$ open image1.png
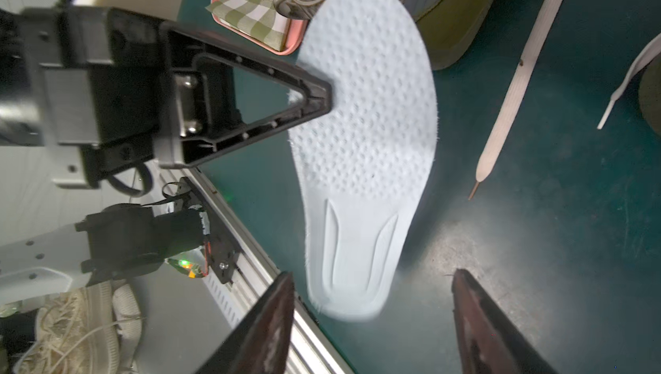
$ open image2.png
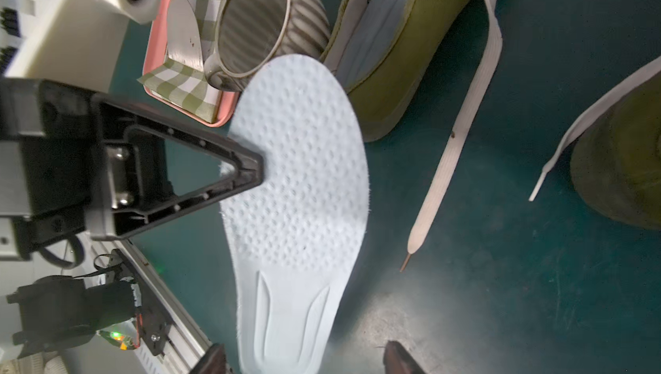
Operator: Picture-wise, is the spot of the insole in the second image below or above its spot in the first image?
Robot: Below
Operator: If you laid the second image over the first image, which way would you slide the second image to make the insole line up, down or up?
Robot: Up
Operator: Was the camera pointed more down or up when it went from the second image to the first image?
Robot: Down
